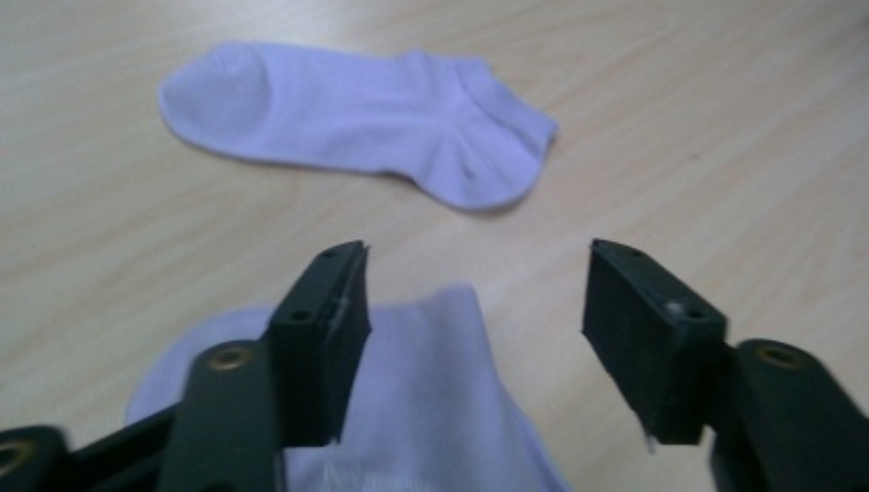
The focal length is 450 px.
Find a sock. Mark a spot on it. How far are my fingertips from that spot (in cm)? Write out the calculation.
Where the fingertips would meet: pixel (472, 275), depth ~ 11.4 cm
Sock: pixel (410, 115), depth ~ 23.0 cm
Ahead = object depth - fingertip depth = 23.0 - 11.4 = 11.6 cm
Right of the fingertips ~ -2.2 cm
Down from the fingertips ~ -7.5 cm
Straight-line distance = sqrt(ahead**2 + right**2 + down**2) = sqrt(11.6**2 + (-2.2)**2 + (-7.5)**2) = 14.0 cm
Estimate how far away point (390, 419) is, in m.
0.155
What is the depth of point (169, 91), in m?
0.224
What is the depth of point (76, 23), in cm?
24.5
